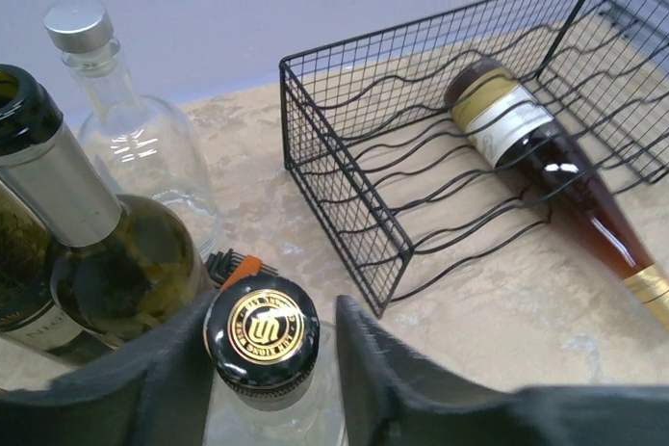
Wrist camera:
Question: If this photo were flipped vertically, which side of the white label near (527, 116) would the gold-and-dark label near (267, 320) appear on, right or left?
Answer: left

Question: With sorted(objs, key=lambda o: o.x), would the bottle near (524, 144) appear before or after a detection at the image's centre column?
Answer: after

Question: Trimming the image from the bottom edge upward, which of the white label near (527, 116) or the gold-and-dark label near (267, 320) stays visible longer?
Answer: the white label

